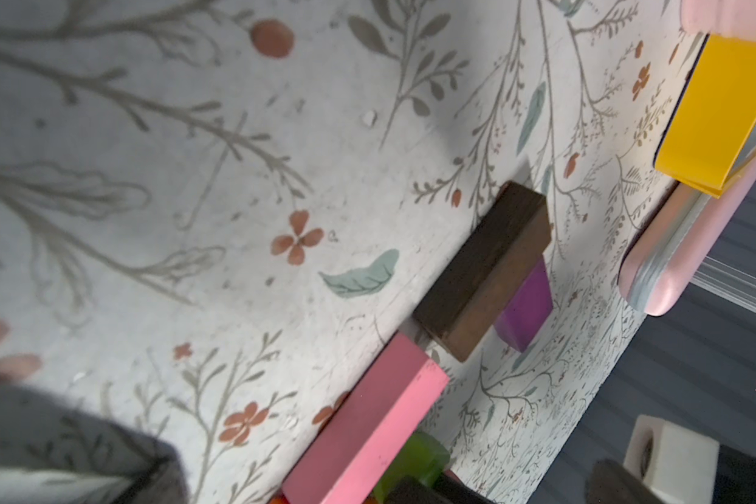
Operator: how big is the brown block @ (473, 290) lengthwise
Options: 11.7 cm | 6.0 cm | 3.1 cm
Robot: 6.0 cm
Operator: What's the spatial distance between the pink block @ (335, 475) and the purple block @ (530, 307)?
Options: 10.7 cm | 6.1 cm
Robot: 10.7 cm
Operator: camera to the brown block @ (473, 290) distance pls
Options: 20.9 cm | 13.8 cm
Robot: 13.8 cm
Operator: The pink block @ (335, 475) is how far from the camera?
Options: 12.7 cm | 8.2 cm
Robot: 12.7 cm
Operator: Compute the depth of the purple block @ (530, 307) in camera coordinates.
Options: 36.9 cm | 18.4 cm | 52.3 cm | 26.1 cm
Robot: 18.4 cm
